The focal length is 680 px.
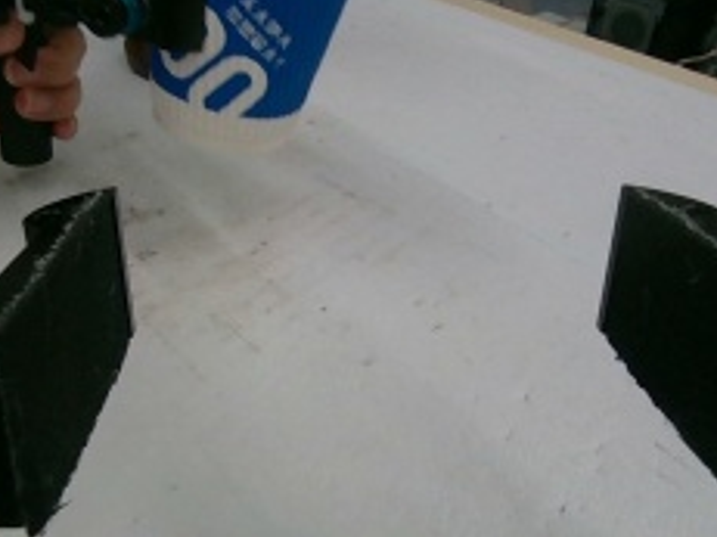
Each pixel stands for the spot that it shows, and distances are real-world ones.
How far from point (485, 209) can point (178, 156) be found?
15.9 centimetres

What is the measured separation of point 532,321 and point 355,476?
0.324 ft

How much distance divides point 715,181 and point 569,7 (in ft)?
7.771

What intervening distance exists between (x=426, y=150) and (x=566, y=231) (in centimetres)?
8.9

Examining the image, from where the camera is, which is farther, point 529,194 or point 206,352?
point 529,194

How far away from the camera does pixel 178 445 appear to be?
0.702 feet

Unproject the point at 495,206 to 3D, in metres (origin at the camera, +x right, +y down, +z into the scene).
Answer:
(0.064, -0.030, 0.325)

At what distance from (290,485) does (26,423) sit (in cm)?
14.3

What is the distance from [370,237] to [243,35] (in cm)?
11.0

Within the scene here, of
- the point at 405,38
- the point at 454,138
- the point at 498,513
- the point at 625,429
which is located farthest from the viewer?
the point at 405,38

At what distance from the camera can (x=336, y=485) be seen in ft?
0.677

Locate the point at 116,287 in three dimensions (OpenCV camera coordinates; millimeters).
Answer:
(-37, 3, 101)

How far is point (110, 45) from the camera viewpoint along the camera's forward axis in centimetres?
45.6

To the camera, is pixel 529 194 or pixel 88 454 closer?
pixel 88 454

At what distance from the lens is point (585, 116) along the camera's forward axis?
1.304 ft

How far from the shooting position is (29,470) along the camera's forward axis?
0.240 feet

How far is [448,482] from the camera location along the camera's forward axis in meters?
0.210

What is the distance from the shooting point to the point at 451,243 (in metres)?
0.301

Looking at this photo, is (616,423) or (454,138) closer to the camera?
(616,423)

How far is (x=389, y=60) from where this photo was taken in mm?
449

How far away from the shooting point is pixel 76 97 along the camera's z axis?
295 millimetres

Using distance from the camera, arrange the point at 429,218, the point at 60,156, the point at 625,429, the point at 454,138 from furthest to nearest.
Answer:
the point at 454,138 > the point at 60,156 > the point at 429,218 > the point at 625,429

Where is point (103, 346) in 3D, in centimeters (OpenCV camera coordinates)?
(-3.7, 1.1, 9.6)
